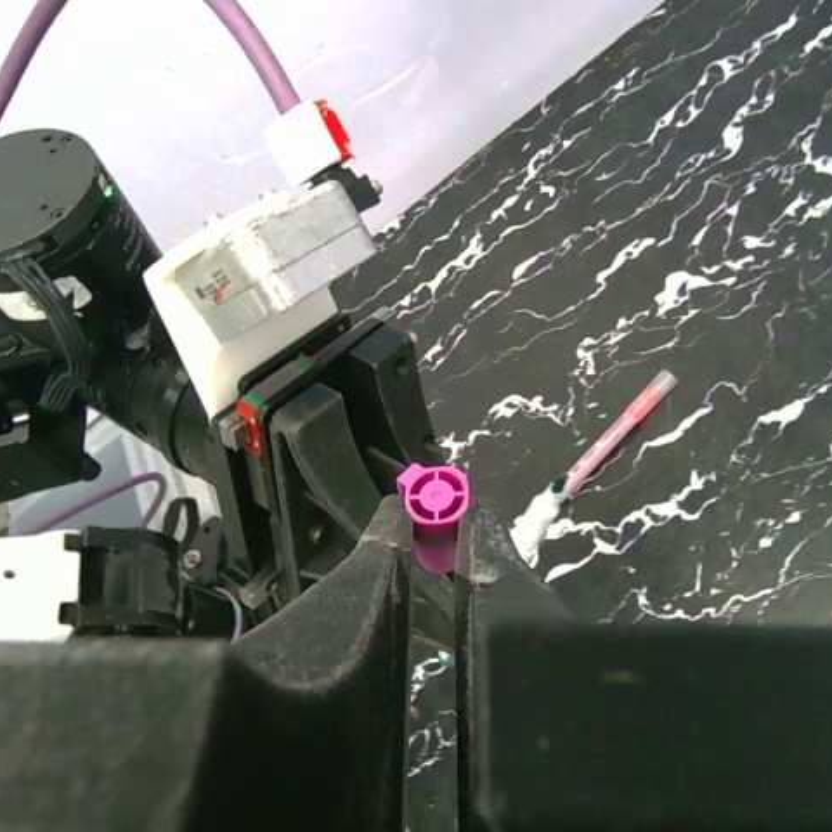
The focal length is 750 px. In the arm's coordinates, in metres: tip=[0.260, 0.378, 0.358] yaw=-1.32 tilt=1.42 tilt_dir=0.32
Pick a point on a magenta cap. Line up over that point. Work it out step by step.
Magenta cap: at (432, 486)
Going straight down, the gripper lands at: (707, 737)
Error right in the picture ≈ 0.006 m, ignoring height (the point only appears left of the landing spot because of the viewpoint)
Error up in the picture ≈ -0.002 m
Picture right, in the arm's axes = (cos(yaw), sin(yaw)) = (cos(-1.32), sin(-1.32)) = (0.248, -0.969)
Picture up, in the arm's axes = (-sin(yaw), cos(yaw)) = (0.969, 0.248)
Move = error right × picture right + error up × picture up = 0.006 × (0.248, -0.969) + (-0.002) × (0.969, 0.248) = (0.000, -0.006) m
New position = tip + move = (0.260, 0.378) + (0.000, -0.006) = (0.260, 0.372) m
Length of the move = √(0.000² + (-0.006)²) = 0.006 m
Lined up already (within 0.02 m)? 0.006 < 0.02, so yes
